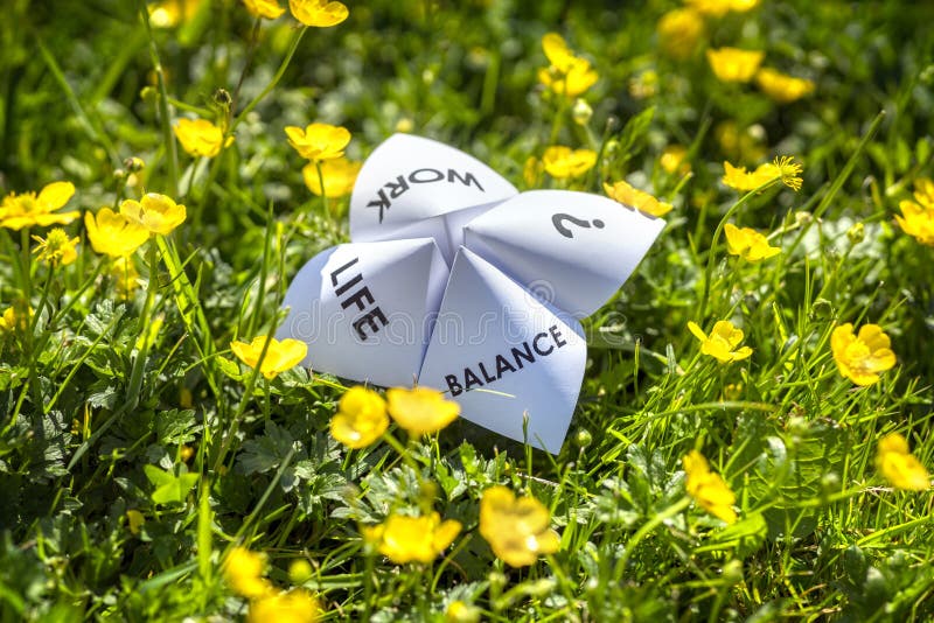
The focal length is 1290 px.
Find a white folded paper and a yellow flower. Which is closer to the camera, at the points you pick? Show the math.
White folded paper: pixel (483, 292), depth ≈ 36.6 cm
Yellow flower: pixel (412, 537), depth ≈ 31.1 cm
Depths: 31.1 < 36.6
Answer: yellow flower
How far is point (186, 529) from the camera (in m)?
0.348
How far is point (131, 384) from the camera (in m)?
0.355
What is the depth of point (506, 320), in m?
0.364
